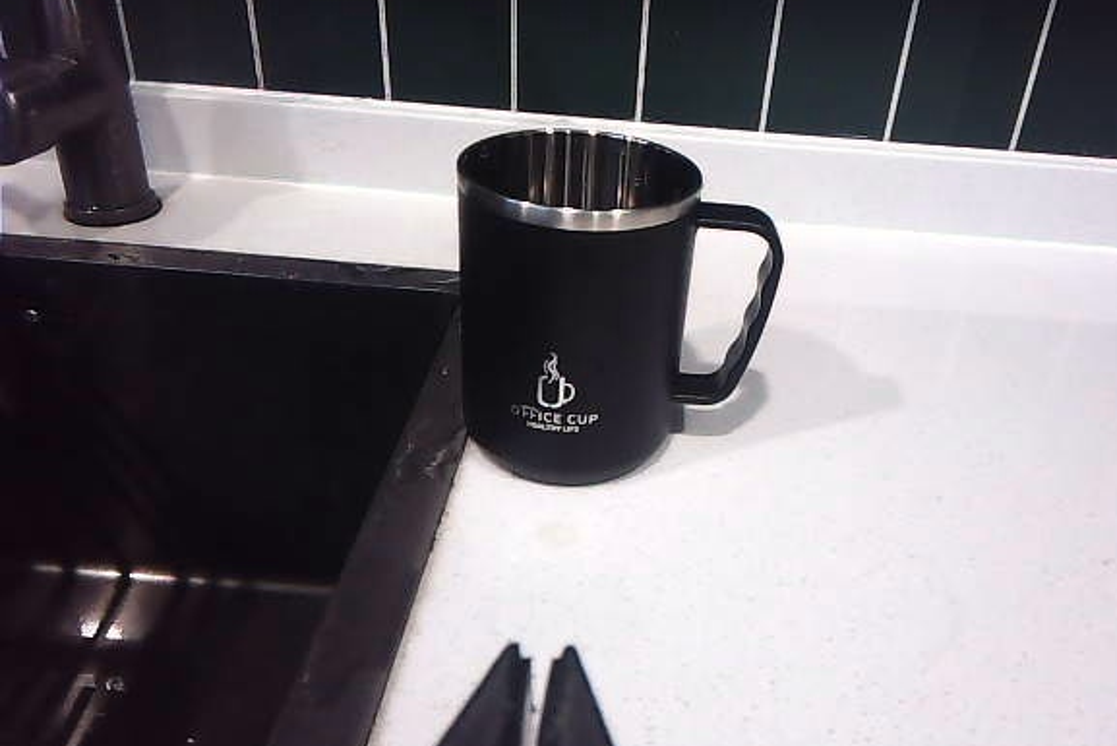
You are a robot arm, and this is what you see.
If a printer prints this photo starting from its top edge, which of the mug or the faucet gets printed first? the faucet
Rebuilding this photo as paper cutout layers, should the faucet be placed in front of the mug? no
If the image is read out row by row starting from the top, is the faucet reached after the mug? no
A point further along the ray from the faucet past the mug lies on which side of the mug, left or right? right
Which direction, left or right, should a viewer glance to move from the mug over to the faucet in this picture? left
